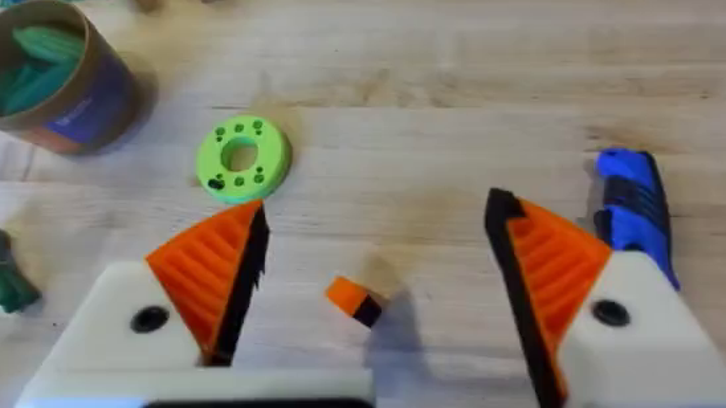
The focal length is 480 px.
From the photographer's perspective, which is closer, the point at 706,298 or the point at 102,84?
the point at 706,298

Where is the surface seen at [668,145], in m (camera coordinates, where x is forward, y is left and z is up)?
(0.424, -0.270, 0.052)

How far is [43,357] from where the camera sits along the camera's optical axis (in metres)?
0.451

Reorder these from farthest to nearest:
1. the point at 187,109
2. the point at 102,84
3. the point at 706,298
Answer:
1. the point at 187,109
2. the point at 102,84
3. the point at 706,298

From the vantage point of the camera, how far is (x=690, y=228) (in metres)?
0.400

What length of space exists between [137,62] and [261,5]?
15.7 centimetres

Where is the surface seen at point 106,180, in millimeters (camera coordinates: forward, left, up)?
(503, 265, 24)

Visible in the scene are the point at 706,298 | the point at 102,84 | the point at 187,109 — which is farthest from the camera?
the point at 187,109

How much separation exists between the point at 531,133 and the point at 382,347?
0.236 meters

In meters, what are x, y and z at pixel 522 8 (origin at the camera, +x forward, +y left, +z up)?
(0.494, -0.166, 0.203)

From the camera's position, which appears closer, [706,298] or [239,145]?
[706,298]

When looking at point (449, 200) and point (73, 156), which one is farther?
point (73, 156)

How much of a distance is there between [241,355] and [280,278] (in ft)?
0.235

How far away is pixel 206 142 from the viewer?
0.479 meters

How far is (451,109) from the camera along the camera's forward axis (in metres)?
0.468

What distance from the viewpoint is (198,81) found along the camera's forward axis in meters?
0.527

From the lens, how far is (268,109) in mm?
501

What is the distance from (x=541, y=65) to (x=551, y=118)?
0.194 feet

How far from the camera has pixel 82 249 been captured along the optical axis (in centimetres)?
48.1

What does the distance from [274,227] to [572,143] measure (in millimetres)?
285

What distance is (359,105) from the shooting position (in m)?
0.486

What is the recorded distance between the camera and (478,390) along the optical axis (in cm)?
38.5

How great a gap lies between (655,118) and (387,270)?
0.913ft
